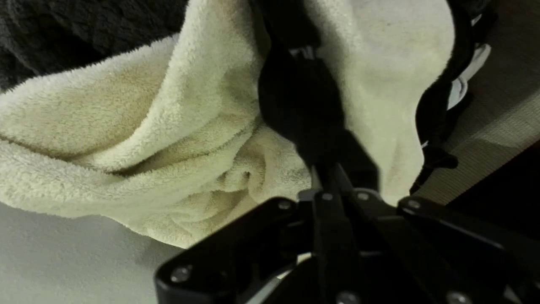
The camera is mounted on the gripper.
Any idea how far point 150,148 is from the cream towel seen at 202,101? Give it in millimeters.
54 millimeters

Let me know the depth of the cream towel seen at 202,101. Give it in millimeters.
235 millimeters

Give the depth of point 138,205 relative to the camera. Give it in millimeters.
270 millimeters

